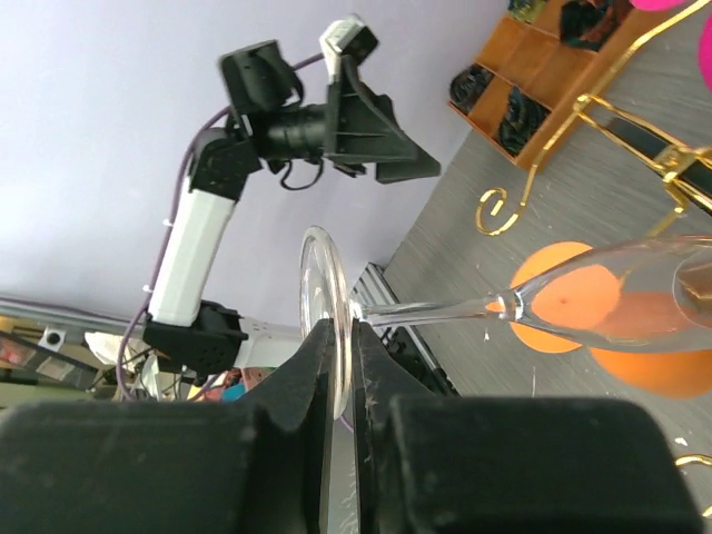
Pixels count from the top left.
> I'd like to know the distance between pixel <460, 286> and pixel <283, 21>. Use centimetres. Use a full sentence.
The distance from pixel <460, 286> to pixel <283, 21> is 52 cm.
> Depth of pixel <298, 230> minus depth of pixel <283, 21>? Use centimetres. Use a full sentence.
The range offset of pixel <298, 230> beyond pixel <283, 21> is 23 cm.
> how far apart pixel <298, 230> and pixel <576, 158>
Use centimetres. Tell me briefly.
Straight-line distance, pixel <298, 230> to pixel <576, 158>: 54 cm.
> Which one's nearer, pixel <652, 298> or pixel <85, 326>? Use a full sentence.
Of pixel <652, 298> and pixel <85, 326>, the one in front from the camera's view is pixel <652, 298>.
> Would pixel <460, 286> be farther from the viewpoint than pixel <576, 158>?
yes
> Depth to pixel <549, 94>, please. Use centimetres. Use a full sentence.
Pixel <549, 94> has a depth from the camera of 66 cm.
